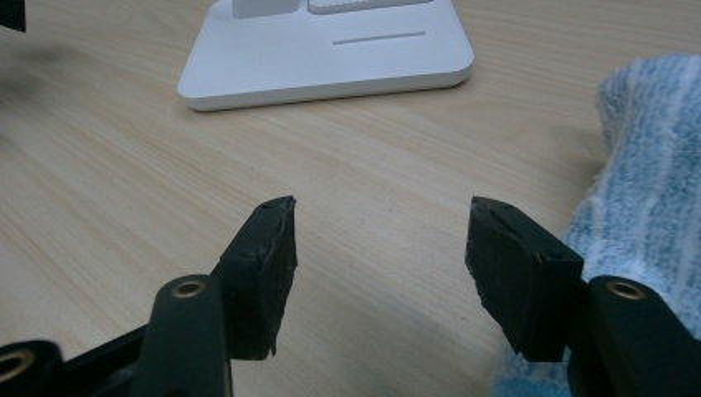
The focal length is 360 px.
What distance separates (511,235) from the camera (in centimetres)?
7.4

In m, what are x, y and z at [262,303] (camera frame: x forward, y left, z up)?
(0.069, 0.017, -0.020)

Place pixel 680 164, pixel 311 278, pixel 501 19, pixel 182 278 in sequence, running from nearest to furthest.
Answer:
pixel 182 278
pixel 680 164
pixel 311 278
pixel 501 19

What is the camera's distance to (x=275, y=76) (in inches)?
7.93

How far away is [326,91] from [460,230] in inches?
4.17

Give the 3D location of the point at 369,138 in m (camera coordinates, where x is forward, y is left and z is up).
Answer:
(0.182, -0.010, 0.030)

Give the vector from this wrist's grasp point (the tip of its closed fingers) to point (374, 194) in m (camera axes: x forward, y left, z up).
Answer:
(0.045, -0.002, 0.008)

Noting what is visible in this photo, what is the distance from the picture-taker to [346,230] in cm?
14.7

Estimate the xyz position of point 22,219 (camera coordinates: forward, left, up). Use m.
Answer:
(0.169, 0.155, -0.010)

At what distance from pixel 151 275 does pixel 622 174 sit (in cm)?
17.0

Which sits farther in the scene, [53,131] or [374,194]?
[53,131]

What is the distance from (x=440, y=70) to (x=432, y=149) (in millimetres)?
50

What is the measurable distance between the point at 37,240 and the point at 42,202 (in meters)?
0.026

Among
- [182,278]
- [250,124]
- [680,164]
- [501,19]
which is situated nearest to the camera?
[182,278]

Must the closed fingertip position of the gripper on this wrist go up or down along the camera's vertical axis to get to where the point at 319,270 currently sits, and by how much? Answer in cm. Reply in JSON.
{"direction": "down", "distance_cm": 2.1}

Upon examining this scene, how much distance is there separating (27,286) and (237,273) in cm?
13.4

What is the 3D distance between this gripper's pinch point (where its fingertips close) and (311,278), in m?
0.040

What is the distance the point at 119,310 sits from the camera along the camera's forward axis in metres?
0.134

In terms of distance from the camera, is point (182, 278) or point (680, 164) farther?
point (680, 164)

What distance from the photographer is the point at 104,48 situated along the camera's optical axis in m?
0.277

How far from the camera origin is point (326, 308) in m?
0.127

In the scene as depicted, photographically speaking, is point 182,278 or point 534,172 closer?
point 182,278

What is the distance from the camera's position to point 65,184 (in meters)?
0.182

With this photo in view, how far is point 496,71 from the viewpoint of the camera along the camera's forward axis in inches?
8.15

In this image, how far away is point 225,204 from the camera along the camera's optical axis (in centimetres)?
16.3

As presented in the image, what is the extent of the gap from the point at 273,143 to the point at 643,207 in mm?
153

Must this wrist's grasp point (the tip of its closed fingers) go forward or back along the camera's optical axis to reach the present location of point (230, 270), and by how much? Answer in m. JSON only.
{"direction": "back", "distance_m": 0.044}
